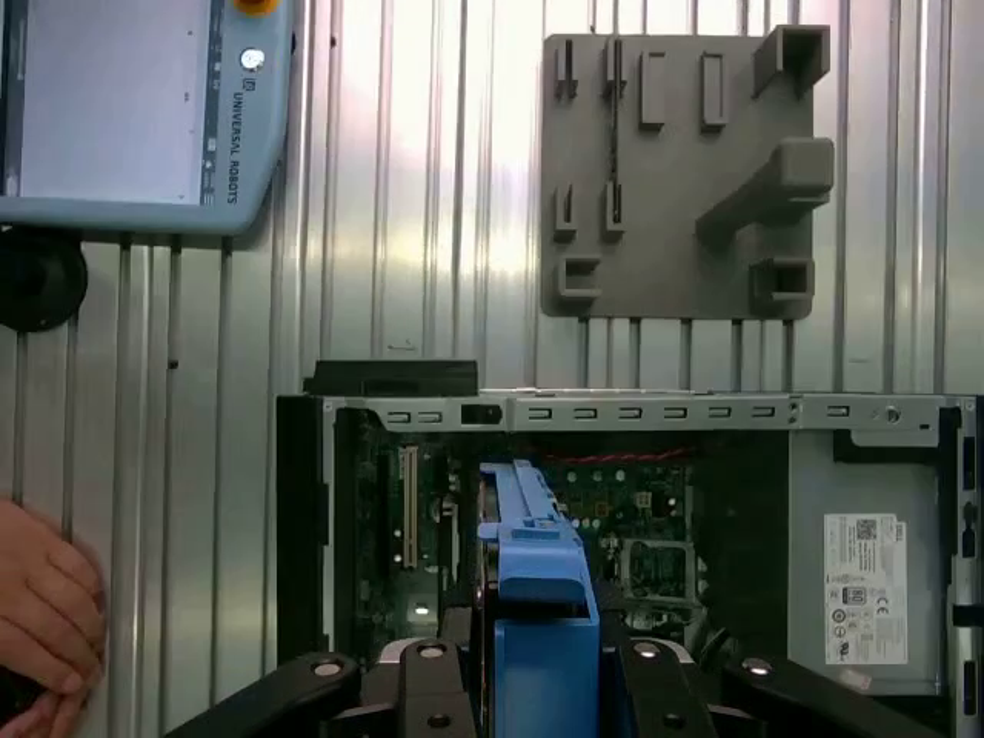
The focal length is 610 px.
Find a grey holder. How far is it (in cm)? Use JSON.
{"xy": [688, 172], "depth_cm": 46.5}
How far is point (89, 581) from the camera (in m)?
0.457
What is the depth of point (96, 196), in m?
0.445
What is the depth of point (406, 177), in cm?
47.5
